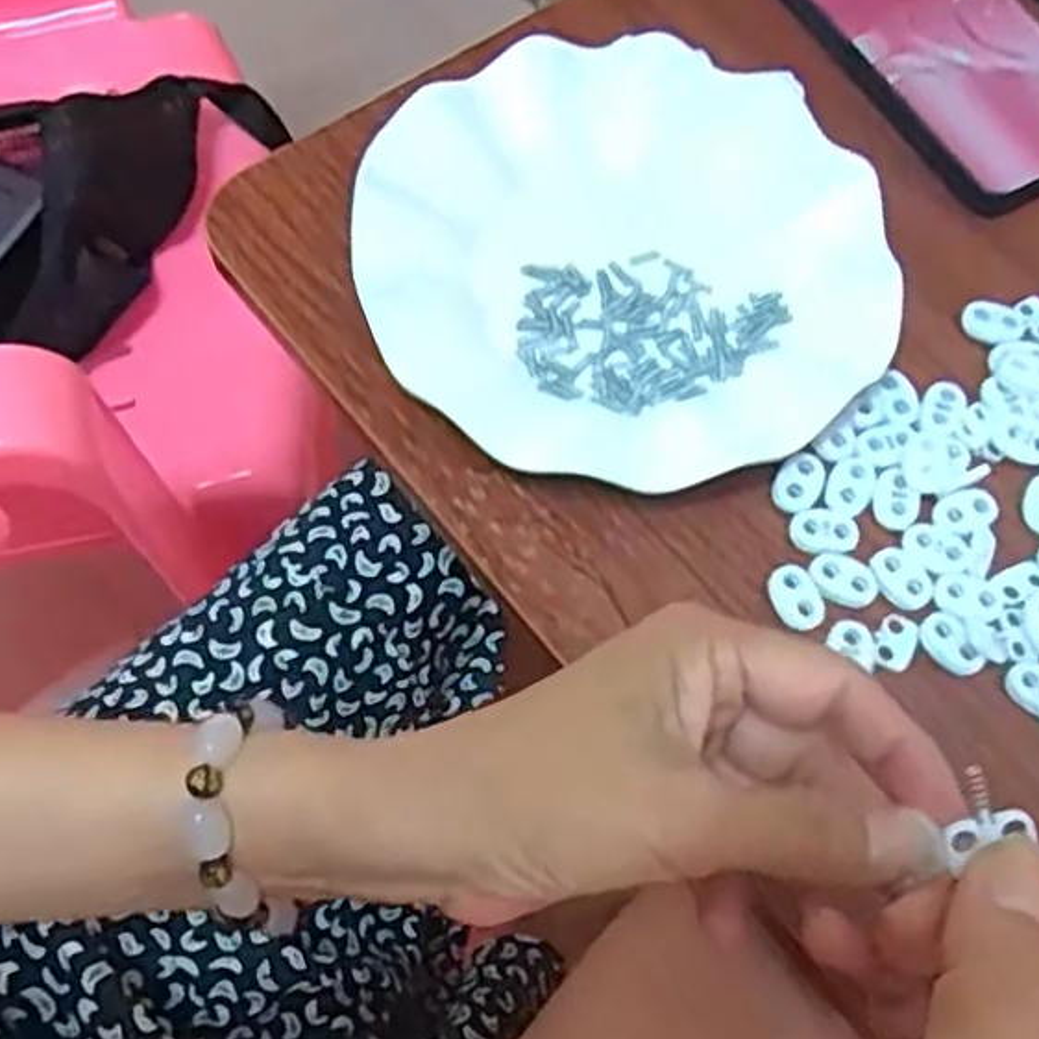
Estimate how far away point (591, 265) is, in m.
0.387
